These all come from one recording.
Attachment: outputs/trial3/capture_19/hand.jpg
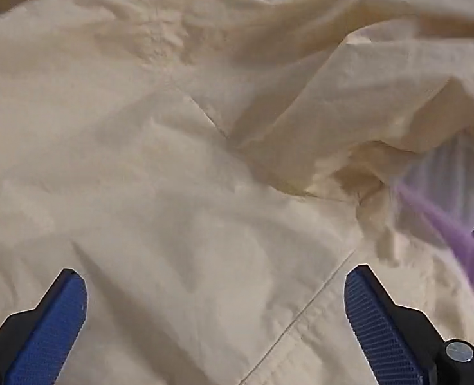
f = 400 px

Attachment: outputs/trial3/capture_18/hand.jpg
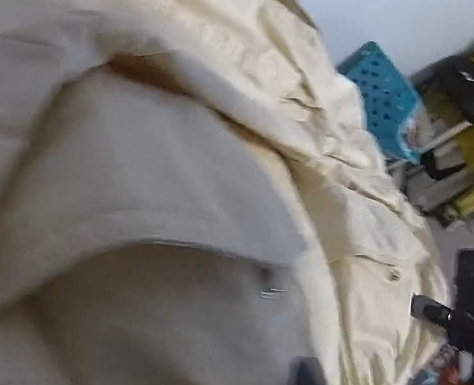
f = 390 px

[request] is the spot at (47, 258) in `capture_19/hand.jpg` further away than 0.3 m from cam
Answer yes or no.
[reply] No.
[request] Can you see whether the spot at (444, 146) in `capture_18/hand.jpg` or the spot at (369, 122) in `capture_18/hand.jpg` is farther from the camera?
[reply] The spot at (444, 146) in `capture_18/hand.jpg`.
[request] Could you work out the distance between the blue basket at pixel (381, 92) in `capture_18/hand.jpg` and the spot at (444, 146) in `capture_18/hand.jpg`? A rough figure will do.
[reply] Roughly 0.42 m.
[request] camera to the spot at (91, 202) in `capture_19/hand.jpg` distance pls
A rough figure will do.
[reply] 0.23 m.
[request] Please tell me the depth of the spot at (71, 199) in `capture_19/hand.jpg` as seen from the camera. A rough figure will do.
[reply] Close to 0.23 m.
